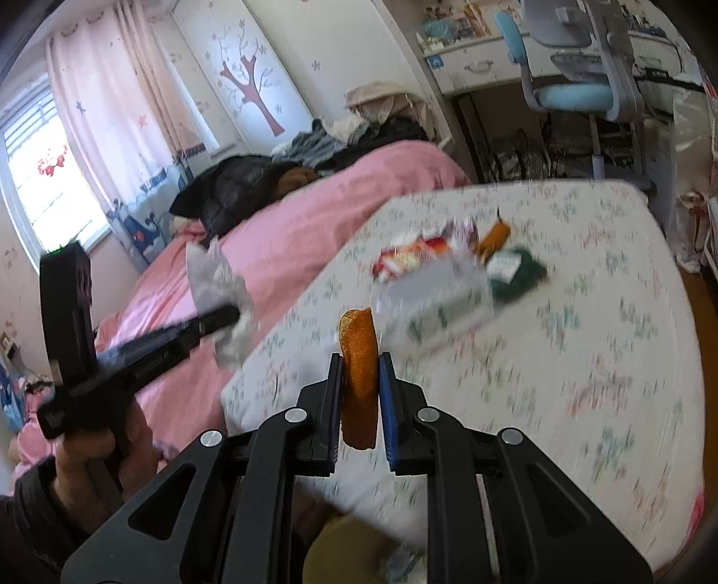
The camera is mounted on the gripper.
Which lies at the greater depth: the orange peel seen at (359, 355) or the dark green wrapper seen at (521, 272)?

The dark green wrapper.

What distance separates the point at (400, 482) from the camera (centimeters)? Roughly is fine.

16 cm.

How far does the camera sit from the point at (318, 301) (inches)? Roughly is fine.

15 in.

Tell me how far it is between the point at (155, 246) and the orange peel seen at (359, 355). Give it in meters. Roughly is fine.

1.54 m.

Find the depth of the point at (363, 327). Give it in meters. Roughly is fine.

0.11 m.

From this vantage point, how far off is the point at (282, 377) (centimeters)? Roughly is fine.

29 cm.

